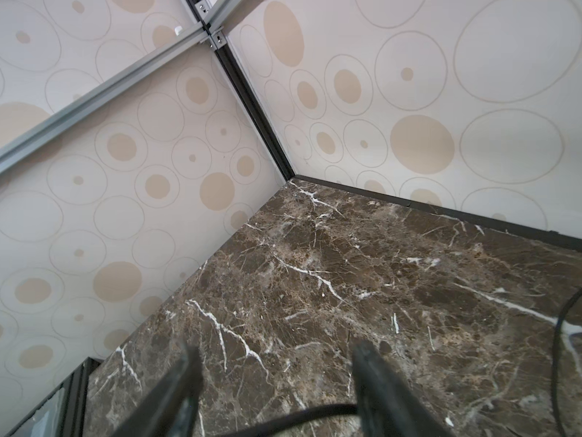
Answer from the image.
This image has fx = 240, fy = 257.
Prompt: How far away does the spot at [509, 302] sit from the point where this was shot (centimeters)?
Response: about 29.8 cm

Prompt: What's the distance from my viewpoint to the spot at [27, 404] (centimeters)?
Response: about 55.9 cm

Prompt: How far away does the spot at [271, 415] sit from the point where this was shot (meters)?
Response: about 0.329 m

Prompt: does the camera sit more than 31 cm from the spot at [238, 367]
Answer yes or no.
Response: yes

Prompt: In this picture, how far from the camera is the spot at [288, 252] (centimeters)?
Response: about 53.0 cm

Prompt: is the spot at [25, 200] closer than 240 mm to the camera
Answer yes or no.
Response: no

